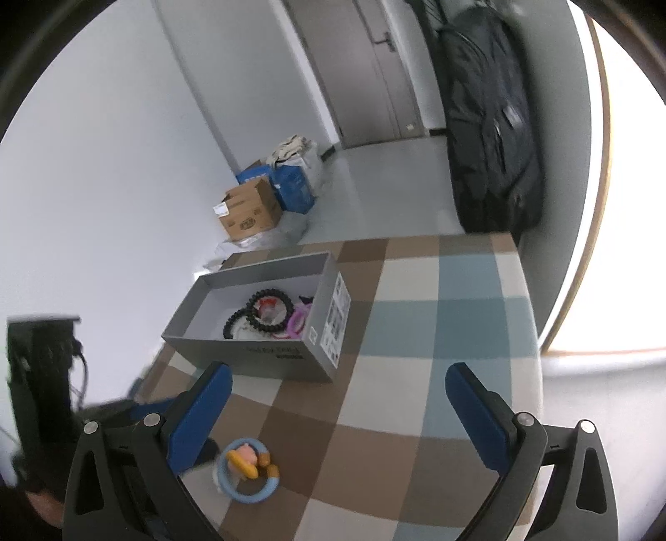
From the camera, how far is the surface at (x=401, y=200)?
1.27 meters.
Could you estimate how far the surface at (x=541, y=220) is from the camera?
0.35 meters.
Give the depth of the surface at (x=404, y=134) relative to the camera.
2.06 meters.
Give the depth of the surface at (x=262, y=456) relative to the camera.
0.16 meters.
Compare the depth of the surface at (x=350, y=120) and the surface at (x=517, y=415). Which is farther?
The surface at (x=350, y=120).
What is the distance between the camera and the surface at (x=130, y=387)?
0.76 meters.
Please estimate how far the surface at (x=262, y=456) lies from the surface at (x=404, y=134).
2.57 meters.
In the actual world, the surface at (x=401, y=200) is how far from the surface at (x=517, y=415)?
1.33 meters.
